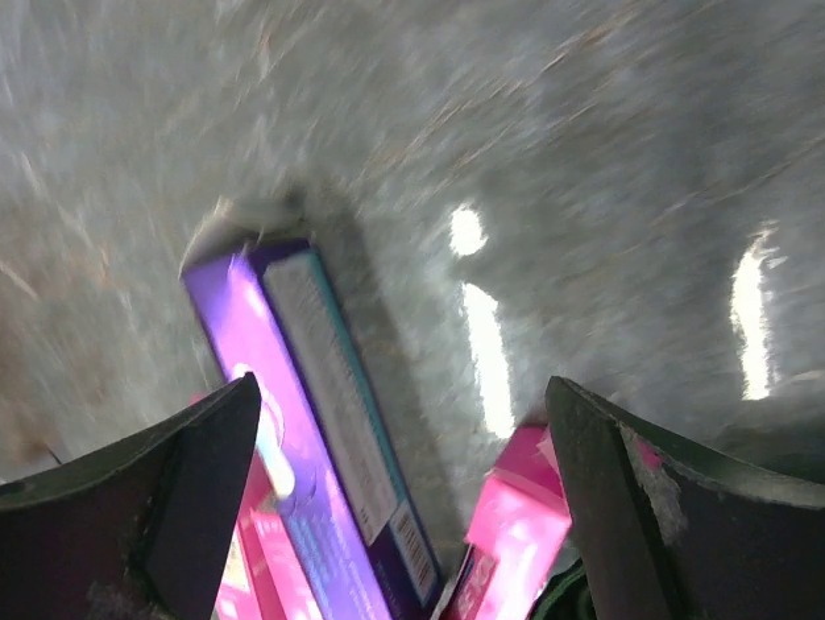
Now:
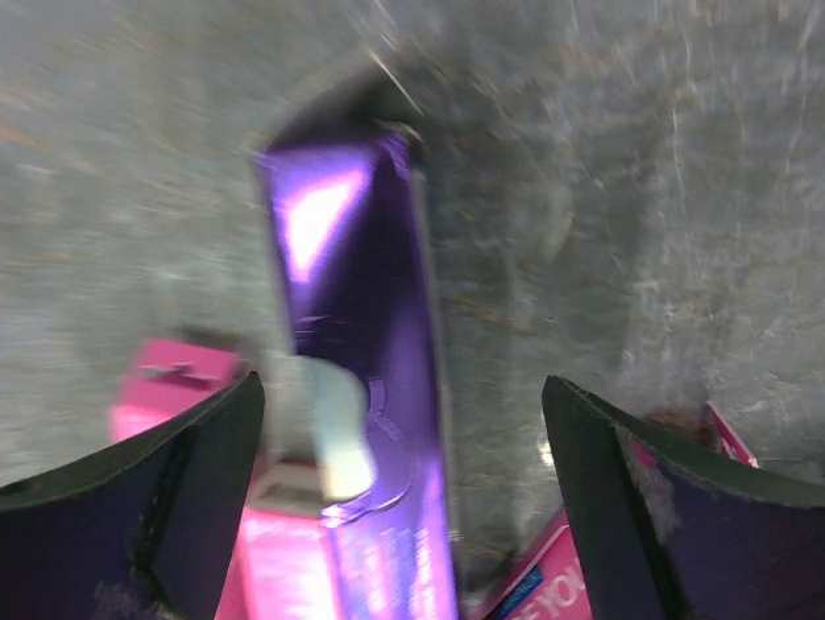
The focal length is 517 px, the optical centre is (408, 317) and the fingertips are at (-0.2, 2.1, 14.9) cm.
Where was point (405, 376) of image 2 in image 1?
[295, 405]
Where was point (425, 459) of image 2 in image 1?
[320, 465]
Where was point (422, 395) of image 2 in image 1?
[308, 418]
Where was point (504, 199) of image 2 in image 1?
[375, 264]
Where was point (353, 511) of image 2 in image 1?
[289, 504]
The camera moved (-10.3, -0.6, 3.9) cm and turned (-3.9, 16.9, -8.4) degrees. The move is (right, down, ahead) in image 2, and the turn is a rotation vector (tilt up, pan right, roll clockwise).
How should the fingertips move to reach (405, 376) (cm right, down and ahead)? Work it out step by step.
Match in image 1: (295, 405)
Lens distortion: small
With the camera's turn undone = (295, 405) rotated by (3.9, -16.9, 8.4) degrees = (110, 346)
Disparity in x = 110 - 405 = -295 px
Pixels from centre = 110 - 408 = -298 px
Depth = (focal length · move right - pixels from centre · move ahead) / disparity = (517 · (-10.3) - (-298) · 3.9) / (-295) = (-5325.1 - (-1162.2)) / (-295) = -4162.9 / (-295) = 14.1 cm
Right of the camera = (x - centre x) · depth / focal length = (405 - 408) · 14.1 / 517 = -0.1 cm
Down from the camera = (y - centre y) · depth / focal length = (376 - 317) · 14.1 / 517 = 1.6 cm
From the fingertips = (right, down, depth) - fingertips = (-0.1, 1.6, 14.1) - (-0.2, 2.1, 14.9) = (0.1, -0.5, -0.8) cm
Would closing now pinch that exact spot? yes
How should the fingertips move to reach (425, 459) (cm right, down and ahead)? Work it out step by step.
Match in image 1: (320, 465)
Lens distortion: small
With the camera's turn undone = (320, 465) rotated by (3.9, -16.9, 8.4) degrees = (132, 414)
Disparity in x = 132 - 425 = -293 px
Pixels from centre = 132 - 408 = -276 px
Depth = (focal length · move right - pixels from centre · move ahead) / disparity = (517 · (-10.3) - (-276) · 3.9) / (-293) = (-5325.1 - (-1076.4)) / (-293) = -4248.7 / (-293) = 14.5 cm
Right of the camera = (x - centre x) · depth / focal length = (425 - 408) · 14.5 / 517 = 0.5 cm
Down from the camera = (y - centre y) · depth / focal length = (459 - 317) · 14.5 / 517 = 4.0 cm
From the fingertips = (right, down, depth) - fingertips = (0.5, 4.0, 14.5) - (-0.2, 2.1, 14.9) = (0.7, 1.9, -0.4) cm
Would closing now pinch that exact spot? yes
